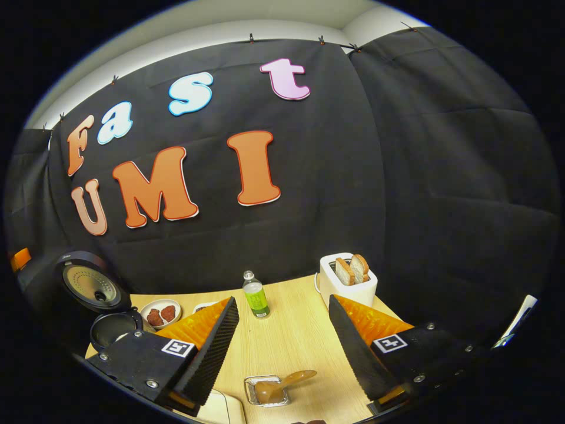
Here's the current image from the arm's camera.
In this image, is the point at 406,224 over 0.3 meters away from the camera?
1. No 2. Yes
2

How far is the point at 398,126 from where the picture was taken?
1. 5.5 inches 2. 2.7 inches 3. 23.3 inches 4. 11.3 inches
3

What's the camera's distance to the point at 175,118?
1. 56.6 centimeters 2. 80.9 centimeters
1

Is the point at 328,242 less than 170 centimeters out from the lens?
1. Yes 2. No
1

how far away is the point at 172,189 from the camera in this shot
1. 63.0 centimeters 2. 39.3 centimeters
1

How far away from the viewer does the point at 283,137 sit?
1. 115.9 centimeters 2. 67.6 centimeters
2

